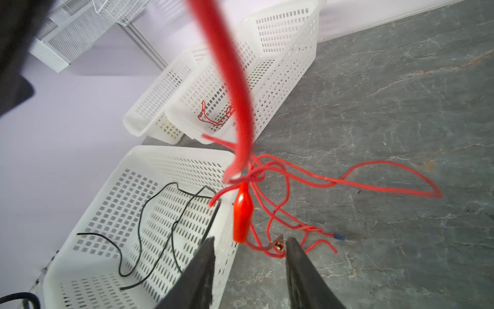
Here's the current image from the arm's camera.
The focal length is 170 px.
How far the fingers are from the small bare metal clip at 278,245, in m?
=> about 0.165 metres
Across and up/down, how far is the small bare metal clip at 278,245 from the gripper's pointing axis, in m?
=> right 0.042 metres; down 0.129 metres
